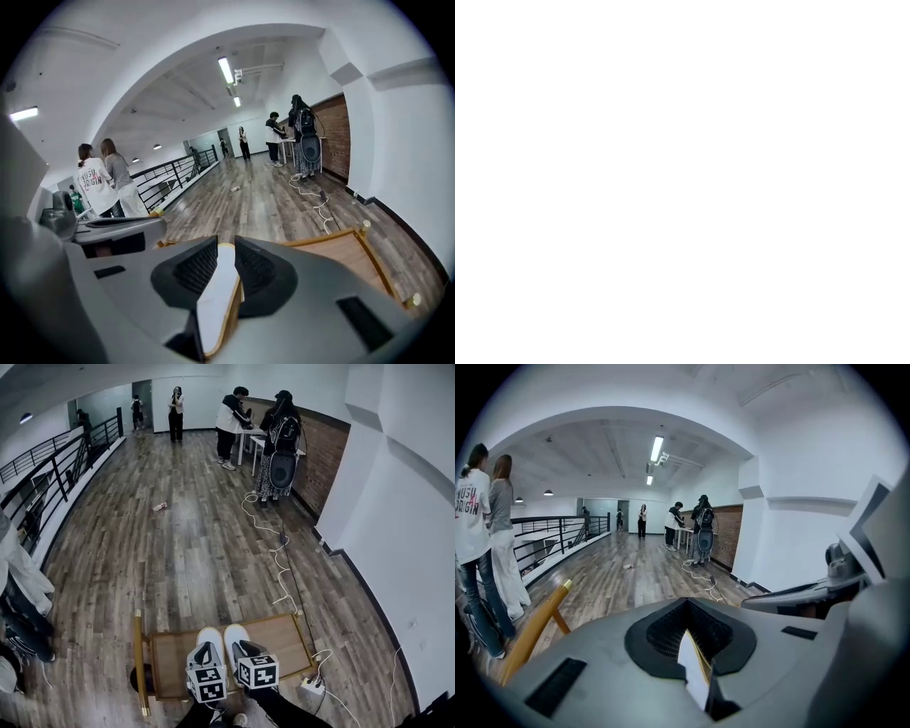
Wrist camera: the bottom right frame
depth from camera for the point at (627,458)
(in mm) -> About 3141 mm.
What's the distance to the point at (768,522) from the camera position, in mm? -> About 1408 mm.
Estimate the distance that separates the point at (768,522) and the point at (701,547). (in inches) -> About 51.0 in.
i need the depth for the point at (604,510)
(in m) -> About 4.732 m.
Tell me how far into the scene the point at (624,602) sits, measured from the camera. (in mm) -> About 1092 mm.
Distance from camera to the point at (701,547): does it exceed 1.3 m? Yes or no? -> Yes.
